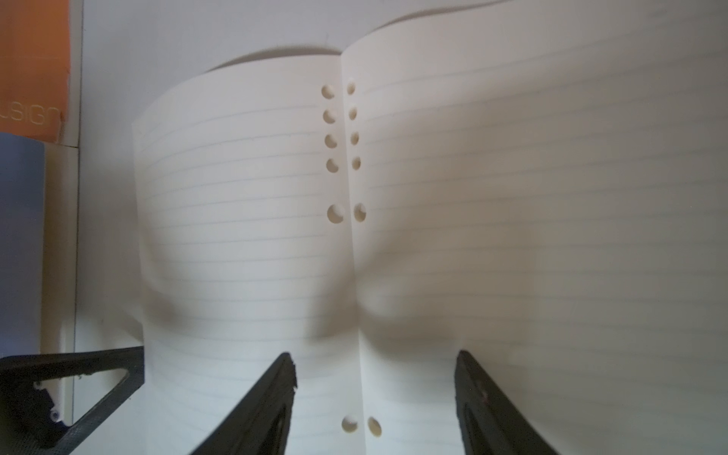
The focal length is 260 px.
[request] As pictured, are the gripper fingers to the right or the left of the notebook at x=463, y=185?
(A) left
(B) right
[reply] A
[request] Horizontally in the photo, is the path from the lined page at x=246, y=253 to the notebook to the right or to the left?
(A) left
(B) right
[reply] B
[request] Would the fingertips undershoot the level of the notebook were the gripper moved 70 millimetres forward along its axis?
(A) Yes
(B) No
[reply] B
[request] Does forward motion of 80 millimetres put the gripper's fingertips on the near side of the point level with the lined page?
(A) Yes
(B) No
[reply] B
